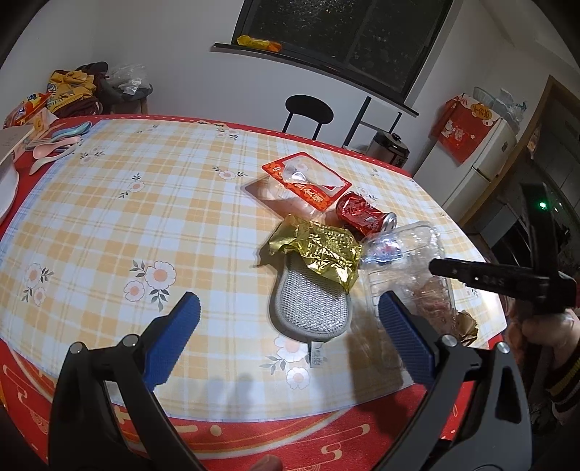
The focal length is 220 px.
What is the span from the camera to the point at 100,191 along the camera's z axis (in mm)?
268

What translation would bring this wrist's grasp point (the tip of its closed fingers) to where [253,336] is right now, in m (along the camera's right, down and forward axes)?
(-0.039, 0.078, 0.092)

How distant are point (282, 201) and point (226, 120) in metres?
1.097

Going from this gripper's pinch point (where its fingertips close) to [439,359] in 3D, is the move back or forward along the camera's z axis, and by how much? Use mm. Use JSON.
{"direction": "back", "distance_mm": 72}

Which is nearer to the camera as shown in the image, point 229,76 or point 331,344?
point 331,344

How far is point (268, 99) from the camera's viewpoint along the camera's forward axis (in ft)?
3.843

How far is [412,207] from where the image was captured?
555mm

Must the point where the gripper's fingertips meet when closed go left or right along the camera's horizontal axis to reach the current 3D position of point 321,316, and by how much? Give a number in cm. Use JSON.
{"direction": "right", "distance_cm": 3.6}

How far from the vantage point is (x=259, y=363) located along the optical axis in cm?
20.3

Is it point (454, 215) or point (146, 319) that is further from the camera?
point (454, 215)

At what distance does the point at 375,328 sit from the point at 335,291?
0.277 feet

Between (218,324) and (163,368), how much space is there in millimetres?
163

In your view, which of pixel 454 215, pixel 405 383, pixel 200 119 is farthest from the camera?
pixel 454 215

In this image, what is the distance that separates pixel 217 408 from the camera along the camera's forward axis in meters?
0.156

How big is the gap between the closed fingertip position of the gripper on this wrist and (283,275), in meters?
0.139

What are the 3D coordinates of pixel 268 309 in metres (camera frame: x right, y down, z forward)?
(-0.025, 0.090, 0.250)

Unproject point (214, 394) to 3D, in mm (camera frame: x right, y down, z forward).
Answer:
(-74, 157, 166)

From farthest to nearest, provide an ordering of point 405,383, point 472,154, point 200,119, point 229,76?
point 472,154 → point 229,76 → point 200,119 → point 405,383

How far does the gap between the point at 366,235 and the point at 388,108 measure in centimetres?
155.4

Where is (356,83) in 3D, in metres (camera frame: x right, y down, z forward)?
(0.438, -0.989, 1.201)

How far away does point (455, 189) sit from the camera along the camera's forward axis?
4.648 feet

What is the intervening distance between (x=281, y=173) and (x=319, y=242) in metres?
0.145

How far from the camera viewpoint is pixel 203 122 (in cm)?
51.6

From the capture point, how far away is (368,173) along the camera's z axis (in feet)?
1.960

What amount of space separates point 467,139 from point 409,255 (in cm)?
176.9

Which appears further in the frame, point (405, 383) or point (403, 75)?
point (403, 75)

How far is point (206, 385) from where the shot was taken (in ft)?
0.555
